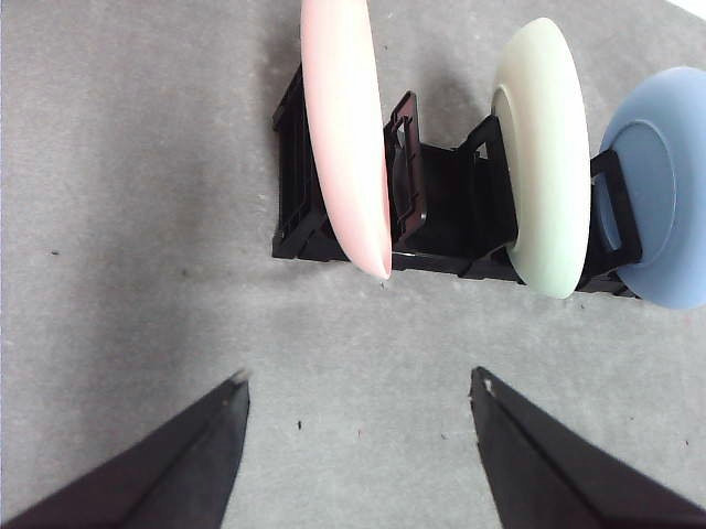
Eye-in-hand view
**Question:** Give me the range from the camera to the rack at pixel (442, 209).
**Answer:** 0.434 meters

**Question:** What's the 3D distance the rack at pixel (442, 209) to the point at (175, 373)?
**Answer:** 0.251 meters

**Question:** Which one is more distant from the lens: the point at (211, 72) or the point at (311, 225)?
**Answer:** The point at (211, 72)

